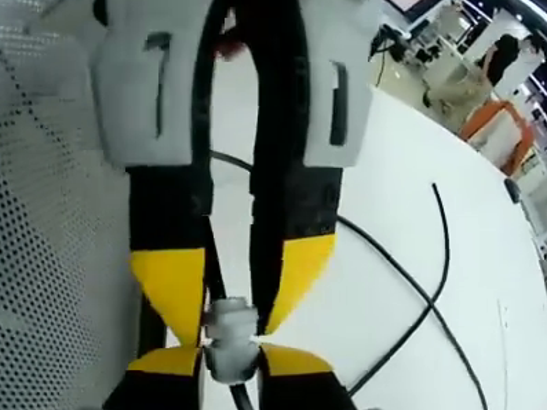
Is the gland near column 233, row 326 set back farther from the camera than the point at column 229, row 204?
no
